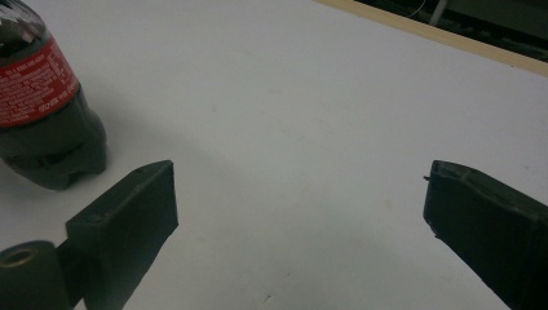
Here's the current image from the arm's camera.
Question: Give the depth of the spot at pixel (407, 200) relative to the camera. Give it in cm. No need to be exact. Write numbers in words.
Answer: Twenty-one centimetres.

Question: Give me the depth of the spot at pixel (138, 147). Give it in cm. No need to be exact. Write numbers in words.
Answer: Twenty-four centimetres.

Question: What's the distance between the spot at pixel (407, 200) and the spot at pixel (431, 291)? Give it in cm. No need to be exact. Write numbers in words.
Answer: Six centimetres.

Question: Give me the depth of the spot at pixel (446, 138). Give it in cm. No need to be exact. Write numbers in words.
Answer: Twenty-six centimetres.

